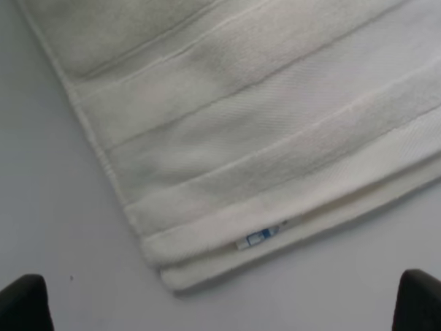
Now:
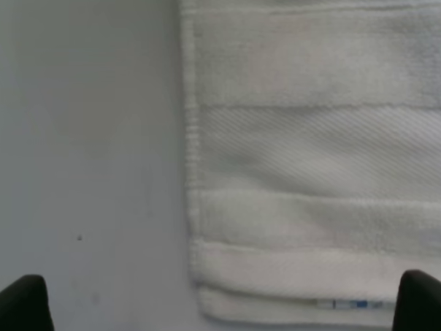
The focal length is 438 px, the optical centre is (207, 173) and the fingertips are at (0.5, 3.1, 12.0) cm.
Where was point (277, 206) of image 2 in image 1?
[181, 193]
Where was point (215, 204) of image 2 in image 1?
[142, 208]
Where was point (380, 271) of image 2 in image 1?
[263, 206]
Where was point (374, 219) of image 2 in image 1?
[243, 172]
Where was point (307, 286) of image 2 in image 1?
[223, 236]
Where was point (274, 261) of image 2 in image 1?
[194, 229]
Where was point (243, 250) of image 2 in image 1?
[172, 230]
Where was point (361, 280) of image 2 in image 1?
[254, 217]
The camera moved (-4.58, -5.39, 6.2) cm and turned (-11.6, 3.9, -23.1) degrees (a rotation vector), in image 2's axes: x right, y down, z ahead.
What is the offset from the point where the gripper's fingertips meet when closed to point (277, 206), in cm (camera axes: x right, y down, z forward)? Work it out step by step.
Match in image 1: (181, 193)
Lens distortion: small
Without the rotation = (181, 193) rotated by (11.6, -3.9, 23.1) degrees = (163, 88)
Disparity in y = 88 - 206 = -118 px
Pixels from centre = 88 - 173 = -85 px
Depth = (focal length · move down - pixels from centre · move ahead) / disparity = (438 · (-5.39) - (-85) · 6.2) / (-118) = (-2360.82 - (-527)) / (-118) = -1833.82 / (-118) = 15.5 cm
Right of the camera = (x - centre x) · depth / focal length = (277 - 207) · 15.5 / 438 = 2.5 cm
Down from the camera = (y - centre y) · depth / focal length = (206 - 173) · 15.5 / 438 = 1.2 cm
Offset = (right, down, depth) - fingertips = (2.5, 1.2, 15.5) - (0.5, 3.1, 12.0) = (2.0, -1.9, 3.5) cm
Between the fingers? no
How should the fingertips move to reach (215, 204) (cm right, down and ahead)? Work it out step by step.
Match in image 1: (142, 208)
Lens distortion: small
Without the rotation = (142, 208) rotated by (11.6, -3.9, 23.1) degrees = (120, 86)
Disparity in y = 86 - 204 = -118 px
Pixels from centre = 86 - 173 = -87 px
Depth = (focal length · move down - pixels from centre · move ahead) / disparity = (438 · (-5.39) - (-87) · 6.2) / (-118) = (-2360.82 - (-539.4)) / (-118) = -1821.42 / (-118) = 15.4 cm
Right of the camera = (x - centre x) · depth / focal length = (215 - 207) · 15.4 / 438 = 0.3 cm
Down from the camera = (y - centre y) · depth / focal length = (204 - 173) · 15.4 / 438 = 1.1 cm
Offset = (right, down, depth) - fingertips = (0.3, 1.1, 15.4) - (0.5, 3.1, 12.0) = (-0.2, -2.0, 3.4) cm
Between the fingers? no
